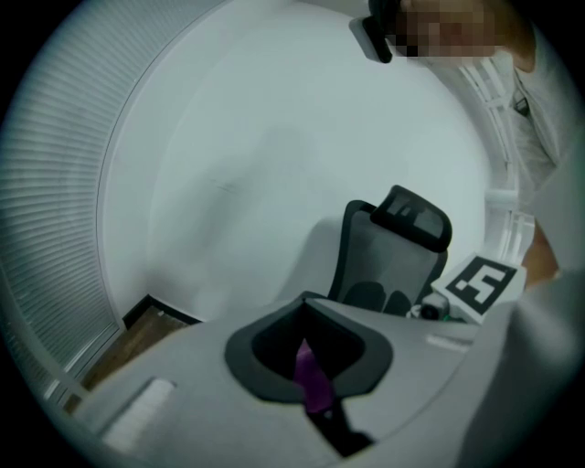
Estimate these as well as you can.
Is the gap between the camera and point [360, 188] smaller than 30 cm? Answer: nope
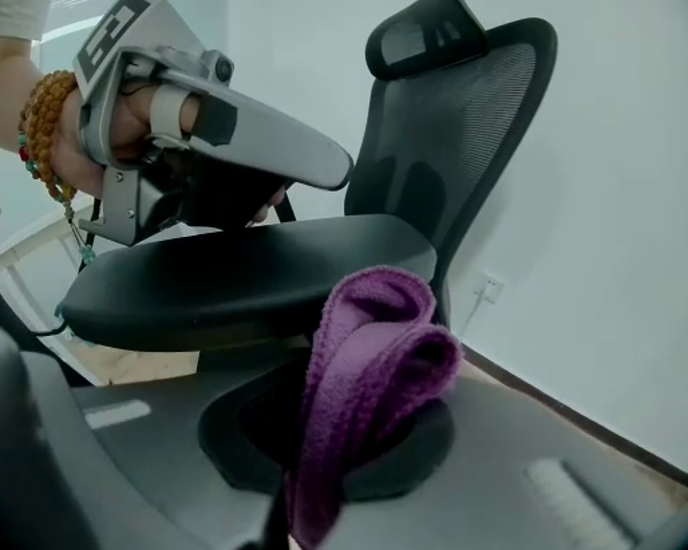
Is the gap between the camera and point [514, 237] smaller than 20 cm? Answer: nope
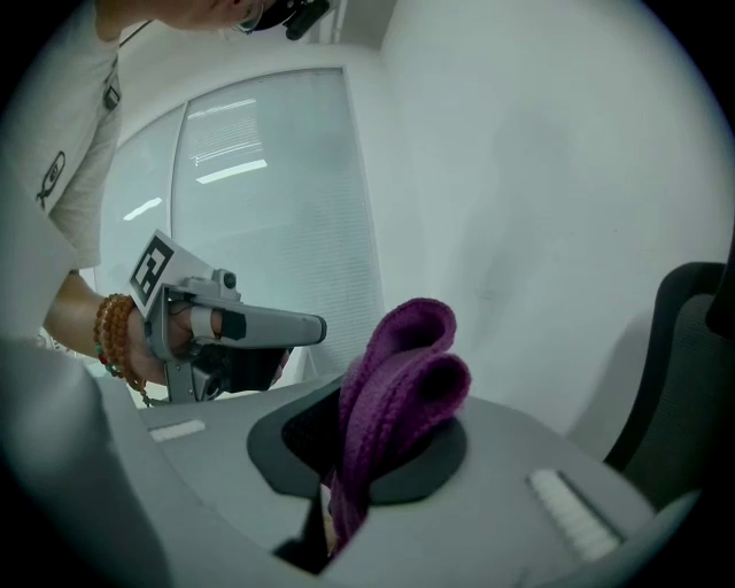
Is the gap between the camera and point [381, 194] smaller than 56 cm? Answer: nope
